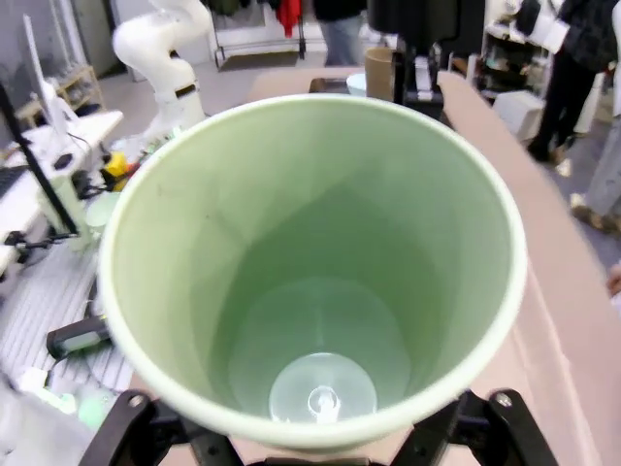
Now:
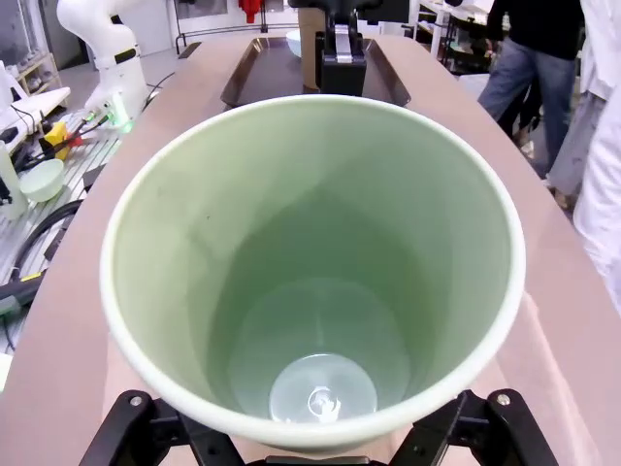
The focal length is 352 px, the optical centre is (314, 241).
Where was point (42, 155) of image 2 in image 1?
[104, 186]
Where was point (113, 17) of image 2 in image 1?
[171, 53]
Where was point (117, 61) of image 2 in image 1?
[178, 96]
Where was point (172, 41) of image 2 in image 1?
[210, 54]
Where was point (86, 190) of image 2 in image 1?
hidden
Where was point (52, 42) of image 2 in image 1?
[90, 53]
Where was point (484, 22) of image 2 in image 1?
[520, 39]
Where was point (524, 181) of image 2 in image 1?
[566, 239]
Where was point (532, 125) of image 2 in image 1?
[567, 144]
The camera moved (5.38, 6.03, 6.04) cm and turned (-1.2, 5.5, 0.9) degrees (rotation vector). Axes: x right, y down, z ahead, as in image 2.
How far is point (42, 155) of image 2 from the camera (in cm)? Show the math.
In image 1: (104, 186)
Lens distortion: too large to triangulate
Depth by eye ≈ 65.2 cm
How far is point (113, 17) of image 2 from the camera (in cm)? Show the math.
In image 1: (171, 53)
Lens distortion: too large to triangulate
Depth by eye ≈ 60.7 cm
